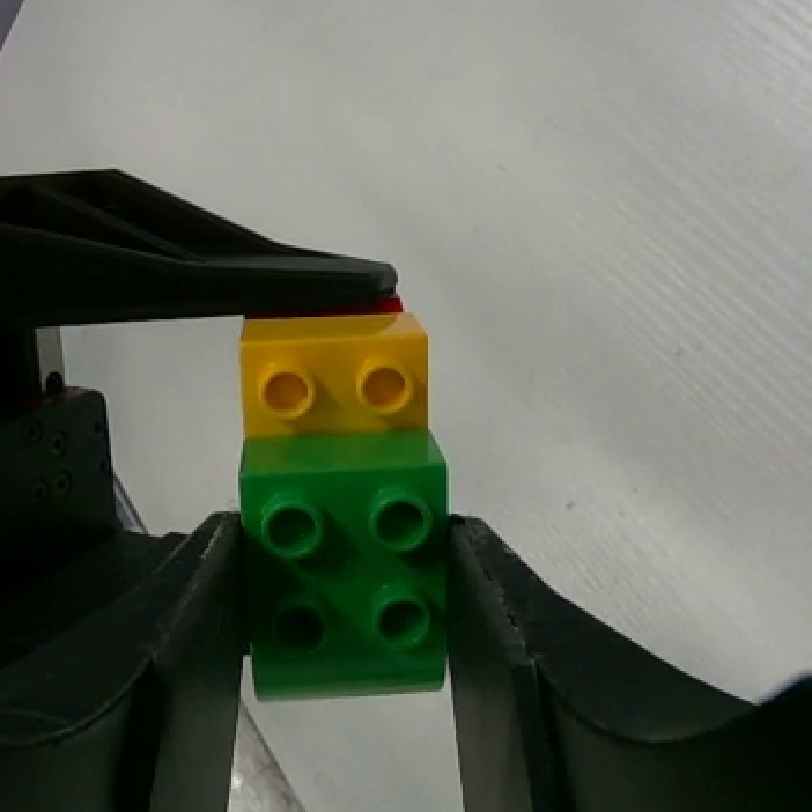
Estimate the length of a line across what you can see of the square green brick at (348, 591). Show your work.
Physical size ~ 4.1 cm
Edge pixels: (341, 436), (354, 693)
Size in pixels = sqrt((354 - 341)**2 + (693 - 436)**2) = 257 px
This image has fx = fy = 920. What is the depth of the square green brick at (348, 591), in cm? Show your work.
Depth = focal length * physical size / size in pixels = 920 * 4.1 / 257 = 14.7 cm
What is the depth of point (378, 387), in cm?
15.2
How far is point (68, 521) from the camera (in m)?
0.220
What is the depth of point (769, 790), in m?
0.039
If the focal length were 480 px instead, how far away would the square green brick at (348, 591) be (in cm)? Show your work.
Depth = focal length * physical size / size in pixels = 480 * 4.1 / 257 = 7.7 cm
